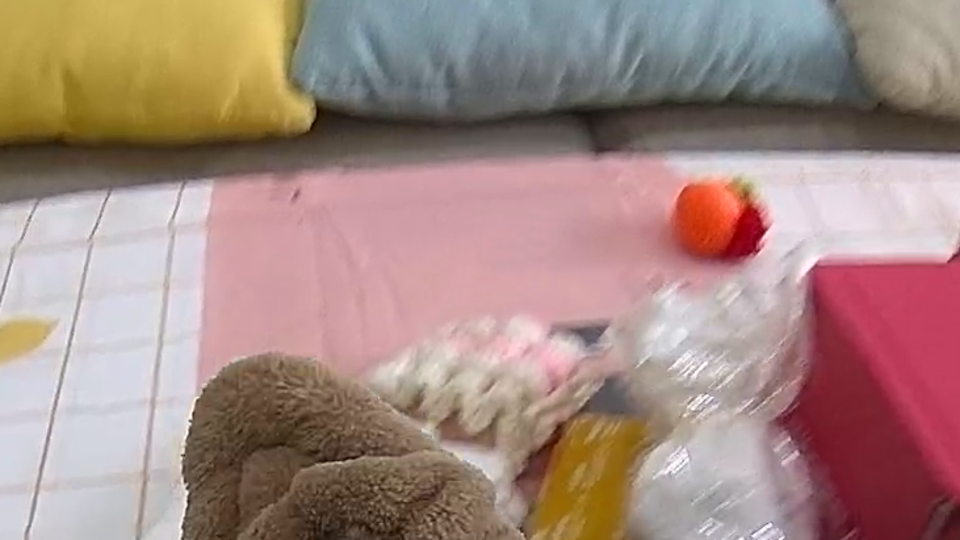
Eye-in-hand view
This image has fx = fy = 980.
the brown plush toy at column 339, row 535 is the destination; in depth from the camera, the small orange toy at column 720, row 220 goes closer
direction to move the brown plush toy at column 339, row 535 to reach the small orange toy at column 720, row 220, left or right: right
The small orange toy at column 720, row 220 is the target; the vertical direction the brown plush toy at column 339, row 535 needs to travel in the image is up.
